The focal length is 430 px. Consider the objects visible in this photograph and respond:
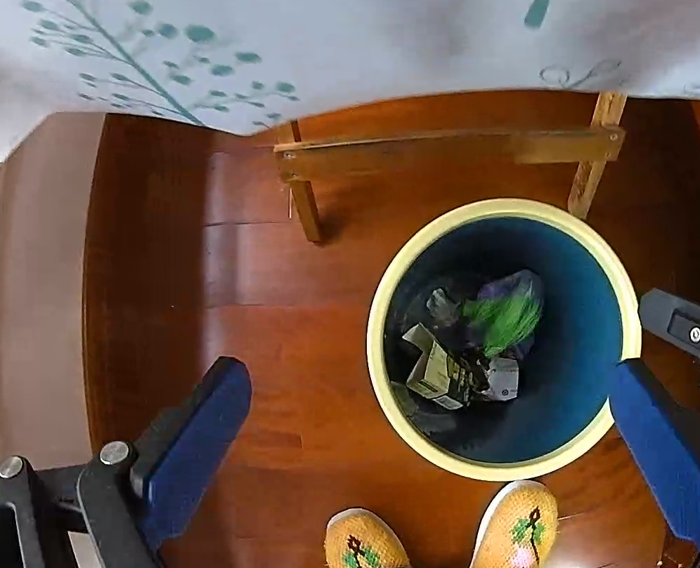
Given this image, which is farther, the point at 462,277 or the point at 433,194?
the point at 433,194

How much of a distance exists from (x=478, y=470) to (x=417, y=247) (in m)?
0.189

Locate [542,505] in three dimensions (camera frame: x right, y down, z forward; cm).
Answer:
(24.7, 31.5, 49.8)

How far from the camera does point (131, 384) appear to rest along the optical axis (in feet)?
1.997

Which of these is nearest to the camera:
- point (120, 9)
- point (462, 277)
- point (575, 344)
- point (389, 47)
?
point (120, 9)

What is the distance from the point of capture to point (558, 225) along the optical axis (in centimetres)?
33.9

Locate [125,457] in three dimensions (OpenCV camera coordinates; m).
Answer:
(-0.047, 0.035, 0.074)

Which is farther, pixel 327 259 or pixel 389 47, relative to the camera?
pixel 327 259

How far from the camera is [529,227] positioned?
36.3 centimetres

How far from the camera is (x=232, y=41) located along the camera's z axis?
93 mm

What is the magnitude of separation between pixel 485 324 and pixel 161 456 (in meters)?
0.456

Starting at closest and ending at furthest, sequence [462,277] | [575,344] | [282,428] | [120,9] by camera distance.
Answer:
[120,9], [575,344], [462,277], [282,428]

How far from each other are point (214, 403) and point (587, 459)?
2.067 feet

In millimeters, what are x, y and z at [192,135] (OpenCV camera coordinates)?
(-264, -231, 642)

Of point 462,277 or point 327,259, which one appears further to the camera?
point 327,259

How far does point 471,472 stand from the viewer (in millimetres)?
319

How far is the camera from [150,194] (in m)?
0.638

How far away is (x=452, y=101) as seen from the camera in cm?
59.8

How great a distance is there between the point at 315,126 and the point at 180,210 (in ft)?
0.804

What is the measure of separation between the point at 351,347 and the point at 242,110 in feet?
1.598

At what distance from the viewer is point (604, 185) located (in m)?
0.566

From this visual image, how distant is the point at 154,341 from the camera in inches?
24.32

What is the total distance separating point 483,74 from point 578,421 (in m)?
0.348
